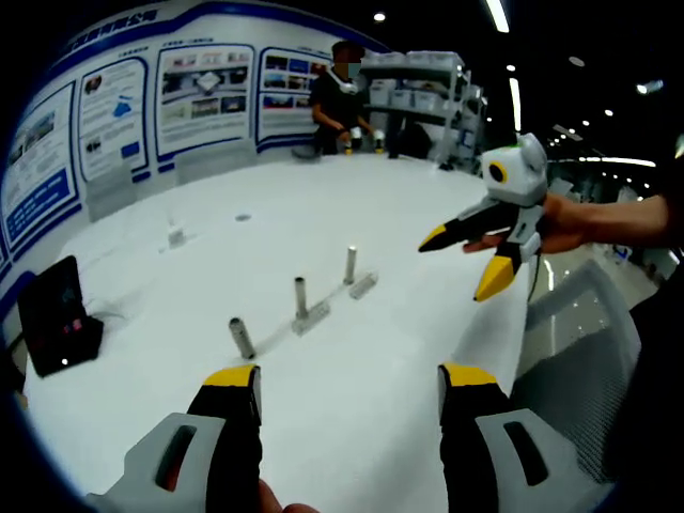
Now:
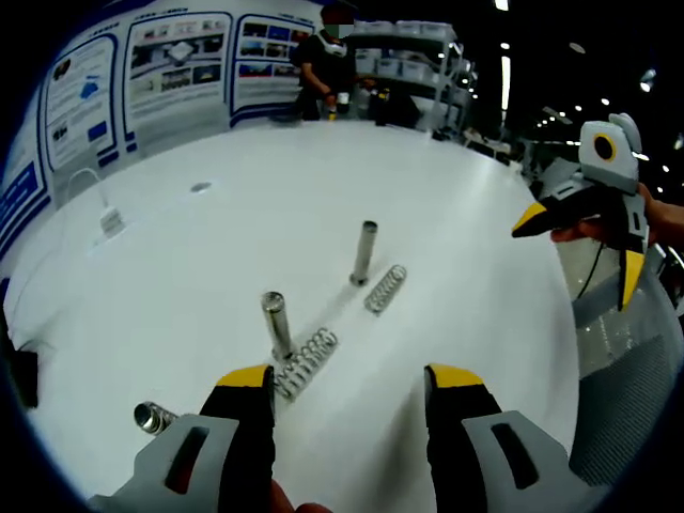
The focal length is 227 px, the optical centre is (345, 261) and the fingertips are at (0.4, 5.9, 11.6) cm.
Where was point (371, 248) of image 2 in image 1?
[353, 261]
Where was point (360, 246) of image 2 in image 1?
[348, 260]
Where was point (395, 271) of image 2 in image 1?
[371, 277]
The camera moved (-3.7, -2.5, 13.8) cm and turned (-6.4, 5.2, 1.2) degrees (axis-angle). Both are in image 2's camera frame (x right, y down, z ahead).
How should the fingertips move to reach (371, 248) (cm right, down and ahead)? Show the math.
Match in image 1: (353, 261)
Lens distortion: small
Corrected for the turn = (353, 261) rotated by (6.4, -5.2, -1.2) degrees = (332, 236)
Disparity in x = 332 - 371 = -39 px
Pixels from centre = 332 - 345 = -13 px
Depth = (focal length * move right - pixels from centre * move ahead) / disparity = (227 * (-3.7) - (-13) * 13.8) / (-39) = (-839.9 - (-179.4)) / (-39) = -660.5 / (-39) = 16.9 cm
Right of the camera = (x - centre x) * depth / focal length = (371 - 345) * 16.9 / 227 = 1.9 cm
Down from the camera = (y - centre y) * depth / focal length = (248 - 261) * 16.9 / 227 = -1.0 cm
Offset = (right, down, depth) - fingertips = (1.9, -1.0, 16.9) - (0.4, 5.9, 11.6) = (1.5, -6.9, 5.3) cm
Between the fingers? no
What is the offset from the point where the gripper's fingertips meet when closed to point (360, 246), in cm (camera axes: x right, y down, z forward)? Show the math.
Match in image 1: (348, 260)
Lens distortion: small
Corrected for the turn = (348, 260) rotated by (6.4, -5.2, -1.2) degrees = (327, 235)
Disparity in x = 327 - 360 = -33 px
Pixels from centre = 327 - 345 = -18 px
Depth = (focal length * move right - pixels from centre * move ahead) / disparity = (227 * (-3.7) - (-18) * 13.8) / (-33) = (-839.9 - (-248.4)) / (-33) = -591.5 / (-33) = 17.9 cm
Right of the camera = (x - centre x) * depth / focal length = (360 - 345) * 17.9 / 227 = 1.2 cm
Down from the camera = (y - centre y) * depth / focal length = (246 - 261) * 17.9 / 227 = -1.2 cm
Offset = (right, down, depth) - fingertips = (1.2, -1.2, 17.9) - (0.4, 5.9, 11.6) = (0.8, -7.1, 6.3) cm
Between the fingers? no
